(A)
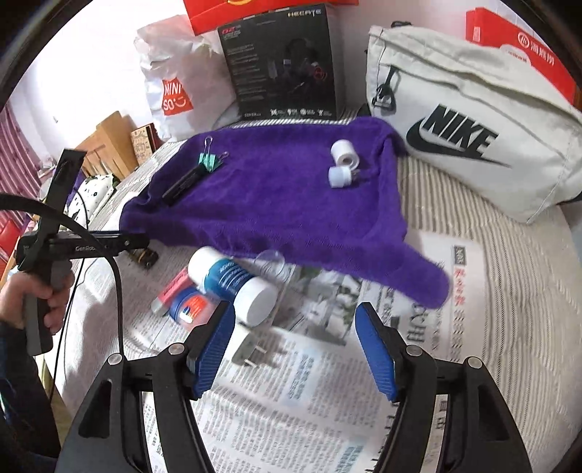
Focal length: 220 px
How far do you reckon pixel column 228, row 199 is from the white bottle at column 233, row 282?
13.9 centimeters.
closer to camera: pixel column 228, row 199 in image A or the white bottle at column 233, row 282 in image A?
The white bottle at column 233, row 282 in image A.
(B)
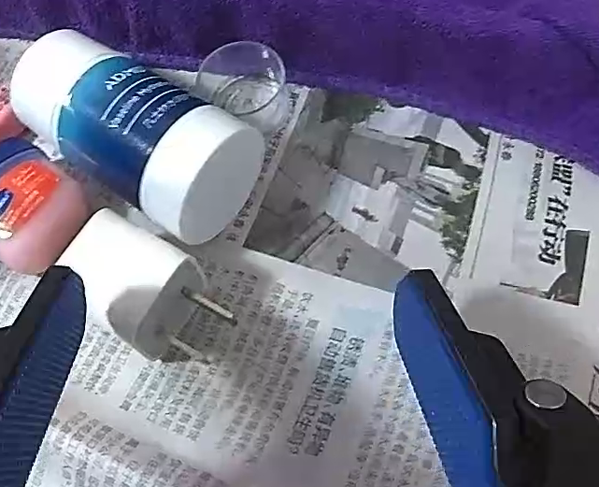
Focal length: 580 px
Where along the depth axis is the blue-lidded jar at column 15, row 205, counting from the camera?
15.1 centimeters.
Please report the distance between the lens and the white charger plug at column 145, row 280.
13.3 centimeters.
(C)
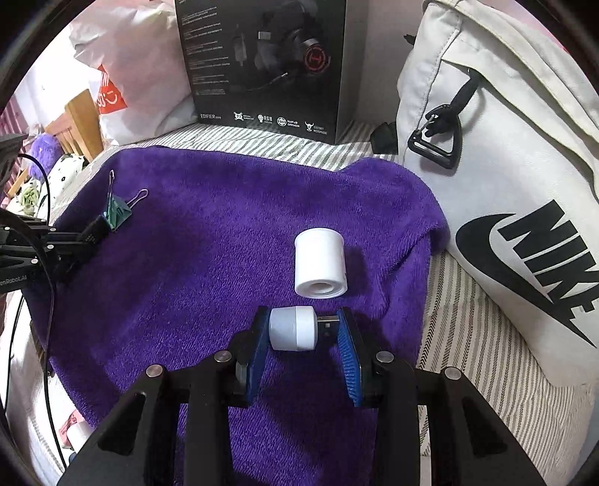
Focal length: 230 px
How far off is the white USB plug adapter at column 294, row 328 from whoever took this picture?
10.4 centimeters.
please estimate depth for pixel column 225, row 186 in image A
28.0 centimeters.
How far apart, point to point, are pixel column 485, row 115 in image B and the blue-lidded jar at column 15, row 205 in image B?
14.2 centimeters.
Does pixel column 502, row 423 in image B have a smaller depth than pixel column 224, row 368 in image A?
Yes.
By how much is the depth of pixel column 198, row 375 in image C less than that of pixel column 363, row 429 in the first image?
4.5 centimeters.
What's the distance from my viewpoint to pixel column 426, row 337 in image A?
14.0 centimeters.
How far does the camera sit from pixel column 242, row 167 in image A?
30.2 centimeters.
